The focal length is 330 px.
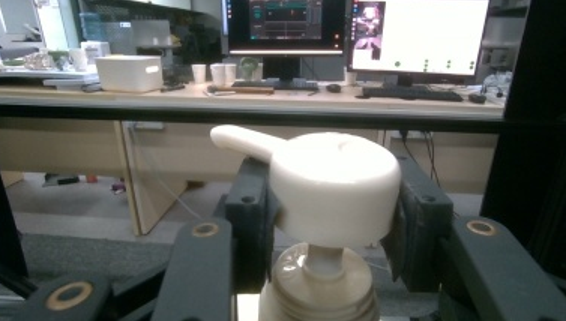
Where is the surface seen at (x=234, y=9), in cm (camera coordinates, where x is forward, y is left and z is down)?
(163.8, 24.1, -76.4)

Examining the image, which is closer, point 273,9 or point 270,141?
point 270,141

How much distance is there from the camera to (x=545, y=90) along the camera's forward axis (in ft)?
2.962

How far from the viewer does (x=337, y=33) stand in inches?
64.99

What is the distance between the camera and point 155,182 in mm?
1729

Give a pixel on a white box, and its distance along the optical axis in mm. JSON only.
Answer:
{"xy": [131, 71], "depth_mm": 1431}

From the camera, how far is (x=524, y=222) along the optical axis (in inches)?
42.63

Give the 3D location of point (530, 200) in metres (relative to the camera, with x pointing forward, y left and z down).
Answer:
(1.053, -0.828, 0.133)

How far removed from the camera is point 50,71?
1.594 metres

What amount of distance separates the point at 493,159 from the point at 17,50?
5.611 m

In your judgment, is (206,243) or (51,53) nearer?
(206,243)

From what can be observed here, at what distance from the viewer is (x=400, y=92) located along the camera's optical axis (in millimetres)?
1503

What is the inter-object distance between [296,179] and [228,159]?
1459 mm

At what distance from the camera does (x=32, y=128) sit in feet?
5.150

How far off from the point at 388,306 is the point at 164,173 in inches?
45.86

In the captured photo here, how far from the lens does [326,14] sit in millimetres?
1615

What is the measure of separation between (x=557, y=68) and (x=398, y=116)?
18.29 inches

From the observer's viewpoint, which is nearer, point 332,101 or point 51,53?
point 332,101
